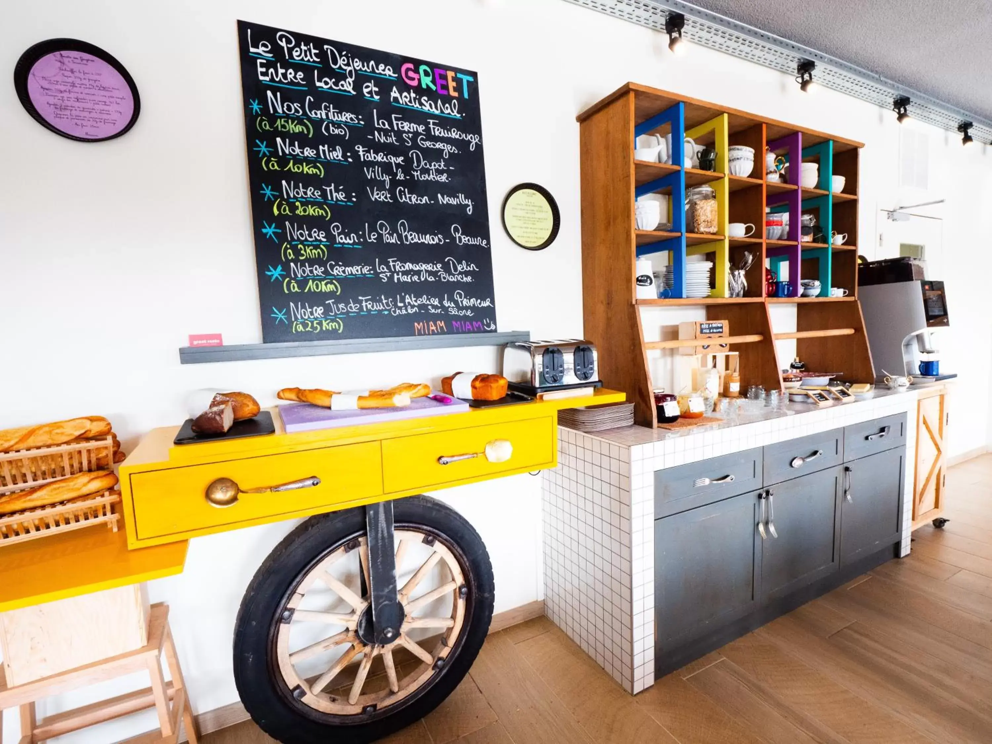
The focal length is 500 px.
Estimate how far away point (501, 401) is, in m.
1.64
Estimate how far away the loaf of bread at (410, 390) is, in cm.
155.0
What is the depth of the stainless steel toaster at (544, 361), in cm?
175.0
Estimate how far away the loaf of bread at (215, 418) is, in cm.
122.9
